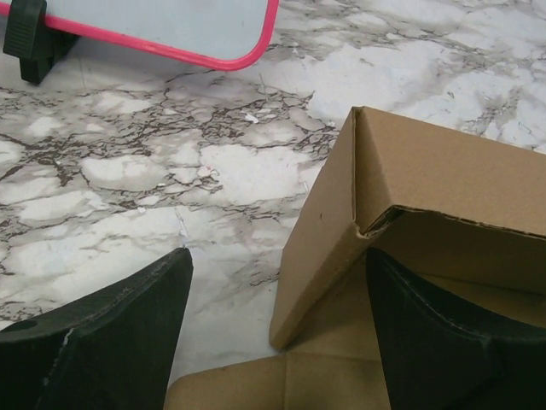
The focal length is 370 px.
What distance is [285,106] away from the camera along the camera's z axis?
0.247 meters

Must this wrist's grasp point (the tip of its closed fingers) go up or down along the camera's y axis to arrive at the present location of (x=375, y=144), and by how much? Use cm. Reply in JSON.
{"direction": "up", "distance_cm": 3.8}

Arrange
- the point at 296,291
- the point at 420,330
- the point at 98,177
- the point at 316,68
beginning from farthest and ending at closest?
the point at 316,68 > the point at 98,177 > the point at 296,291 > the point at 420,330

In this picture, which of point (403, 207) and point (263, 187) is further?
point (263, 187)

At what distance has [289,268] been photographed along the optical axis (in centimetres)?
16.2

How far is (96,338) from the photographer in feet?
0.261

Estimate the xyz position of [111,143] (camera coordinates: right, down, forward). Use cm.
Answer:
(-8.4, -3.2, 19.9)

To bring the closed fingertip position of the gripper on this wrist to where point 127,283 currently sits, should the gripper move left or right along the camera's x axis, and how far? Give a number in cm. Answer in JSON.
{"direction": "left", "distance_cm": 4.3}

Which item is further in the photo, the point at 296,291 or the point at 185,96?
the point at 185,96

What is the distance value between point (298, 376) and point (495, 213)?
105 millimetres

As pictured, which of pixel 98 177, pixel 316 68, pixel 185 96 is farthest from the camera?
pixel 316 68

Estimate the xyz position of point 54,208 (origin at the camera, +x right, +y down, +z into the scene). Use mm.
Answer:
(-99, 2, 173)

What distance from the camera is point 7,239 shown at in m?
0.161

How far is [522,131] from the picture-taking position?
1.000ft

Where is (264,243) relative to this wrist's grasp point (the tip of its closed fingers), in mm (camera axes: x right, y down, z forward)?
(-6, -1, 40)

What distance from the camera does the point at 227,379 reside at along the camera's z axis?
0.150 meters

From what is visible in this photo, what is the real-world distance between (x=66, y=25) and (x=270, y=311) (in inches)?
7.00

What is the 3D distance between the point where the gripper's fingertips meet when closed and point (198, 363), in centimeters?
5.5

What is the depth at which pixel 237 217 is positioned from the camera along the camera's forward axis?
193 millimetres

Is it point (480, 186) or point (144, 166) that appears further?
point (144, 166)

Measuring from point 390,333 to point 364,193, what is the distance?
1.75 inches

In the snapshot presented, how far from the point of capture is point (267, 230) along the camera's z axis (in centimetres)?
19.3

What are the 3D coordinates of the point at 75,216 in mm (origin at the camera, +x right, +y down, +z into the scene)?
(-90, 5, 174)

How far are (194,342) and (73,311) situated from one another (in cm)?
7.7

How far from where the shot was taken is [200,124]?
0.725 feet

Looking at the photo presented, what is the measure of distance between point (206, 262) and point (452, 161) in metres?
0.116

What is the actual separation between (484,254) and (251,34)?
0.547 feet
